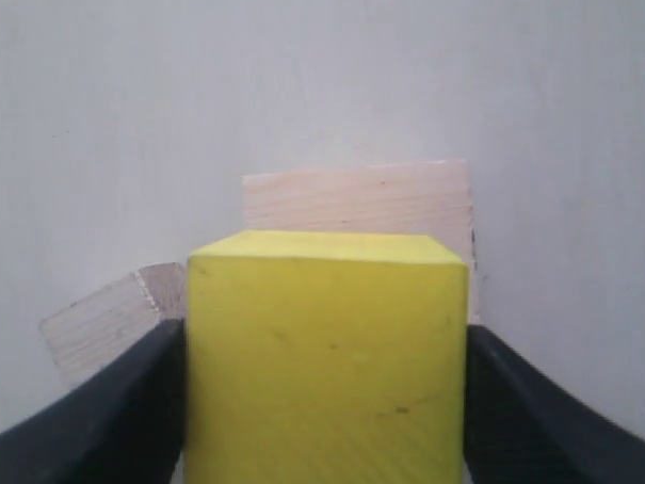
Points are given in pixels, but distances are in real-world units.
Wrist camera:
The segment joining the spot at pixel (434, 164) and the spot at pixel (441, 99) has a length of 8.6 centimetres.
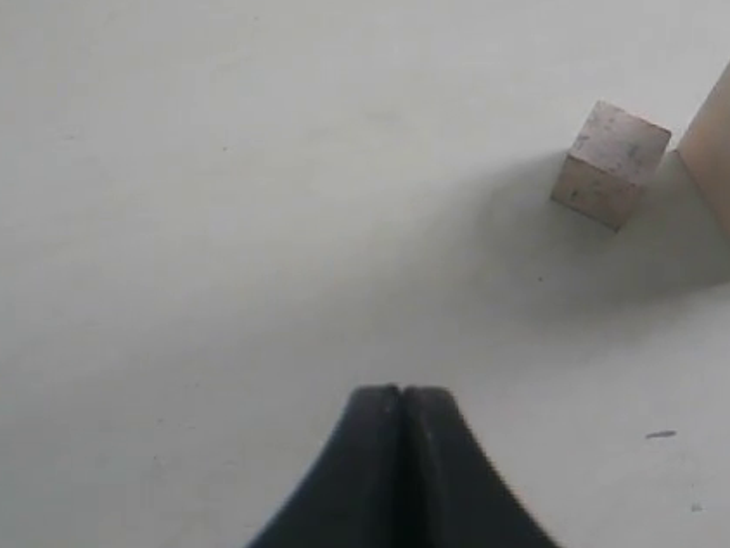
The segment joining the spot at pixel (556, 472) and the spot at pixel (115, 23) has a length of 33.0 centimetres.
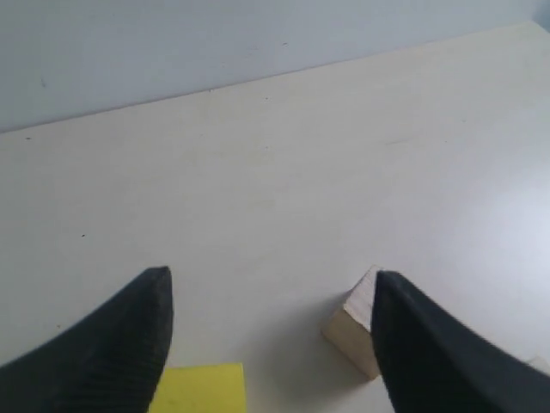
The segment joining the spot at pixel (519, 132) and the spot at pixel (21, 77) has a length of 55.2 centimetres.
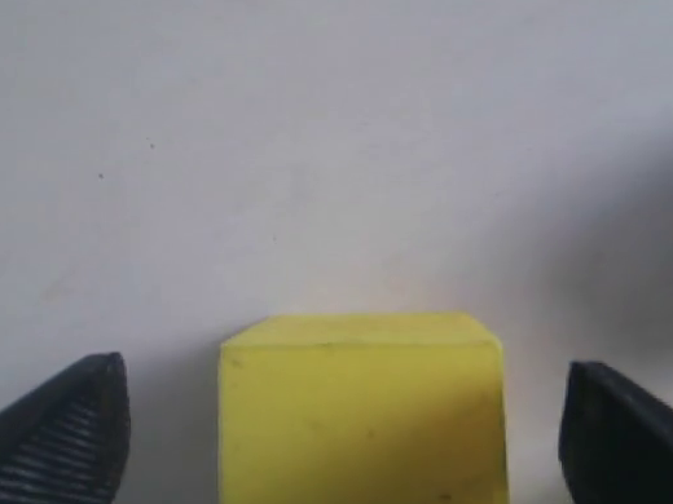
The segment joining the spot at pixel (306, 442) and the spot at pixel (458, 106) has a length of 11.0 centimetres.
